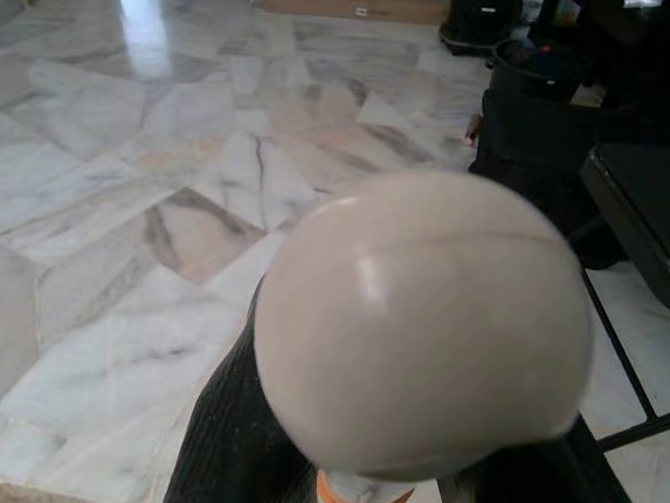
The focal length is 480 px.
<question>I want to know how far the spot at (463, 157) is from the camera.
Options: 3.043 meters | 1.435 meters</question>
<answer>1.435 meters</answer>
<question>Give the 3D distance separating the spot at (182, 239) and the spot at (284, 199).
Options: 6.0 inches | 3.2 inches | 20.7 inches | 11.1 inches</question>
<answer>11.1 inches</answer>
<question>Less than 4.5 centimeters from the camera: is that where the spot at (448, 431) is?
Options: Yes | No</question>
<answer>No</answer>
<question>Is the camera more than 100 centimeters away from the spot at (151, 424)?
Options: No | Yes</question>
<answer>No</answer>
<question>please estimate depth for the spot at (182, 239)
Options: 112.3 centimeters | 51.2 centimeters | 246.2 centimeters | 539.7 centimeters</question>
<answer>112.3 centimeters</answer>
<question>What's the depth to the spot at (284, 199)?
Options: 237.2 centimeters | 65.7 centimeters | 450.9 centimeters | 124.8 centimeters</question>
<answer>124.8 centimeters</answer>
